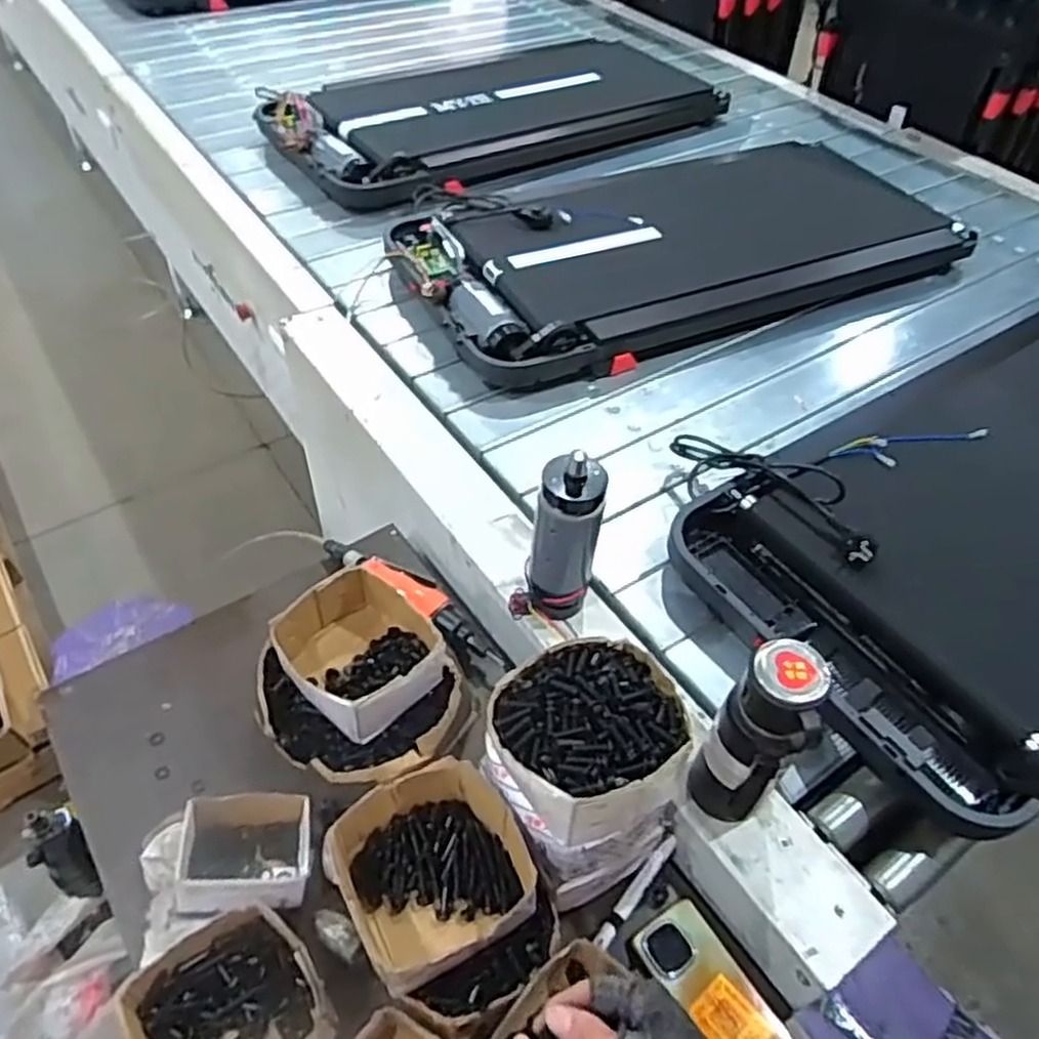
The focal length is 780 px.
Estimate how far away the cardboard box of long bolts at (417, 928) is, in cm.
69.3
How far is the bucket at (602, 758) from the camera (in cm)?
73.8
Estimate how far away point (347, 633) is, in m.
0.821
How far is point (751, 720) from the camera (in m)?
0.676
